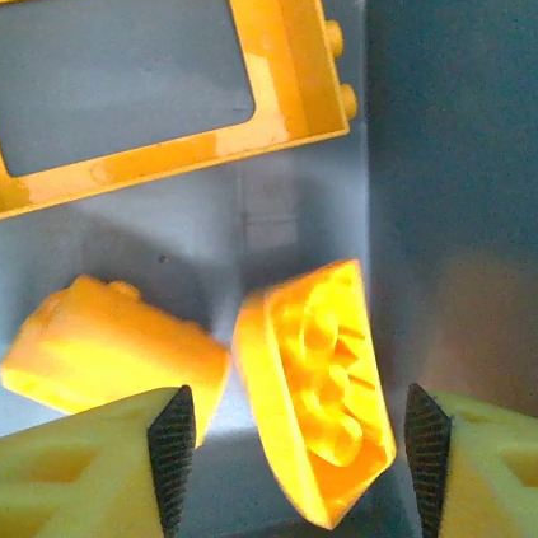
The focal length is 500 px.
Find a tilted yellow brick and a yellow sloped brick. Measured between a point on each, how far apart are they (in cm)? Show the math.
Tilted yellow brick: at (319, 405), depth ≈ 12.6 cm
Yellow sloped brick: at (110, 354), depth ≈ 11.6 cm
Difference across the image ≈ 5.2 cm
Depth difference = 12.6 − 11.6 = 1.0 cm
Total distance = √(difference across the image² + depth difference²) = √(5.2² + 1.0²) = 5.3 cm
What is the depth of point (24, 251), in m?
0.137
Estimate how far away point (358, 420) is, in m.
0.129
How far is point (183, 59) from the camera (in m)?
0.142
